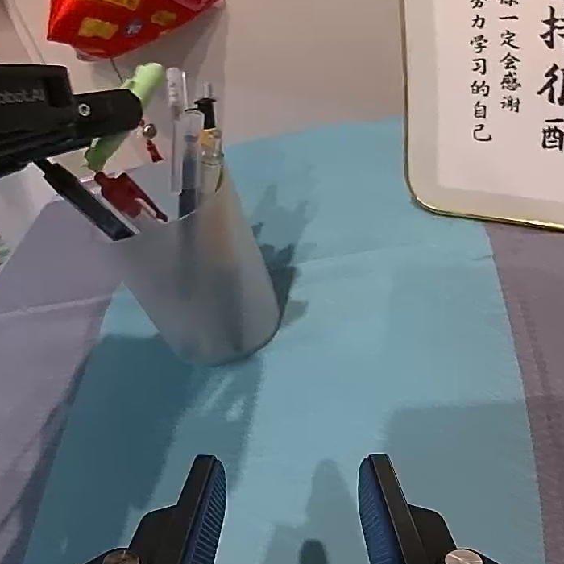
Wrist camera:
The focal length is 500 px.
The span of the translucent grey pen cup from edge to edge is seven centimetres.
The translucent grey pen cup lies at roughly twenty-two centimetres from the camera.
